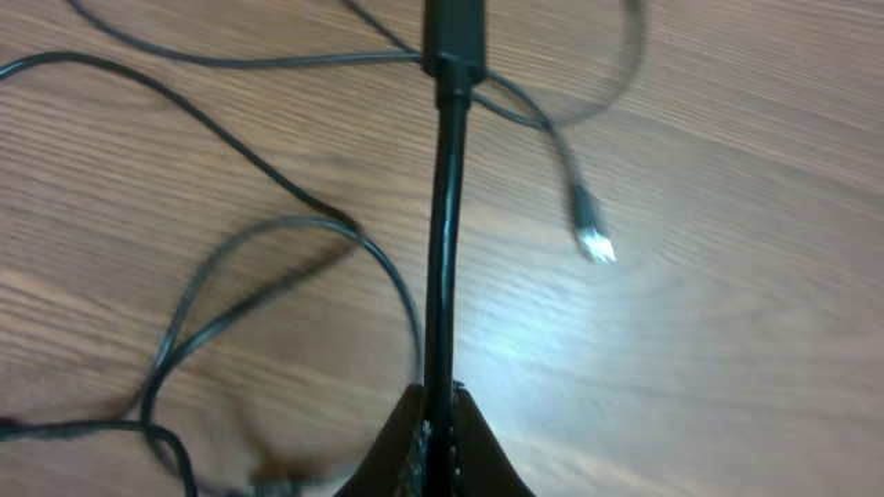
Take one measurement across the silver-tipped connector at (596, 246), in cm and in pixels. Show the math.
Physical size ~ 2.7 cm
Opposite edges: (581, 231), (612, 261)
Size in pixels = sqrt((612 - 581)**2 + (261 - 231)**2) = 43 px
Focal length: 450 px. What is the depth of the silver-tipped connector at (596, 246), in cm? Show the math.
Depth = focal length * physical size / size in pixels = 450 * 2.7 / 43 = 28.3 cm
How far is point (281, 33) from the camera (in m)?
0.281
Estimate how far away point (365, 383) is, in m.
0.254
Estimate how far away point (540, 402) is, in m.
0.260
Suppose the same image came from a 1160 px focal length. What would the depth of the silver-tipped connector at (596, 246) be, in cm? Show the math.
Depth = focal length * physical size / size in pixels = 1160 * 2.7 / 43 = 72.8 cm
